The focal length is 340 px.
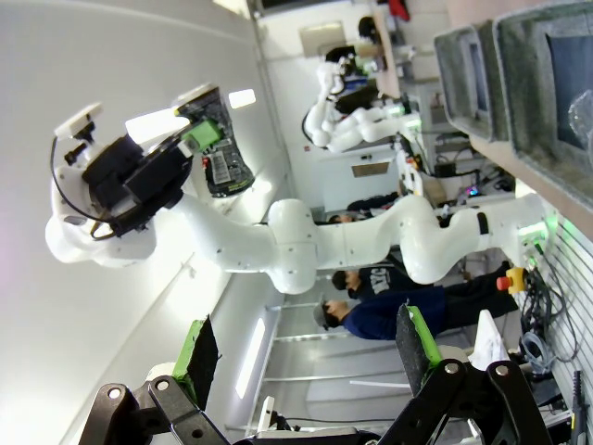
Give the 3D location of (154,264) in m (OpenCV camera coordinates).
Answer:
(-0.986, 0.231, 2.237)

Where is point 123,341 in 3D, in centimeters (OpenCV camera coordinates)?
(-104.0, 66.9, 180.8)

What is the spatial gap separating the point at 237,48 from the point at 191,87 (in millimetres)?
1910

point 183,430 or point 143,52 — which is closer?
point 183,430

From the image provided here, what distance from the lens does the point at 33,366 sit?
1.158 m

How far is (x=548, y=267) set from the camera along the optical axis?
2.223ft

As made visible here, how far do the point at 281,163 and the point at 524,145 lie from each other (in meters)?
5.443

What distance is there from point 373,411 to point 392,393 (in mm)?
289

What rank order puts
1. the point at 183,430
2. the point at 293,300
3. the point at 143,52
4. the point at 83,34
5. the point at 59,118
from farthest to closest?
the point at 293,300 → the point at 143,52 → the point at 83,34 → the point at 59,118 → the point at 183,430

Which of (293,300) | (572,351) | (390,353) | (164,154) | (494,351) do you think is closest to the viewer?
(164,154)

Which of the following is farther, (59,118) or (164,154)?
(59,118)

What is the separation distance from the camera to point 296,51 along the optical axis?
214.99 inches

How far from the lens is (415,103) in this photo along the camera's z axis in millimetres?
2056

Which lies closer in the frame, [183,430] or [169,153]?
[183,430]

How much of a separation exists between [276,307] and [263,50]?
4529mm

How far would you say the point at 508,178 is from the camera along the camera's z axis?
225.1 centimetres

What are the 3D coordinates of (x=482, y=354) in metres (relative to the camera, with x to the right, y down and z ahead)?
(0.657, 0.429, 1.001)

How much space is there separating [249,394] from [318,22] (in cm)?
577.2

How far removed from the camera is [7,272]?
1132mm

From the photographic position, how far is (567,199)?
40.4 centimetres

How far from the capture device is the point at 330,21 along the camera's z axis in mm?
5113

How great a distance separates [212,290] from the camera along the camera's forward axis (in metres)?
2.937

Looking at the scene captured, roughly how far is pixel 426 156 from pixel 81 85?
2.251 m
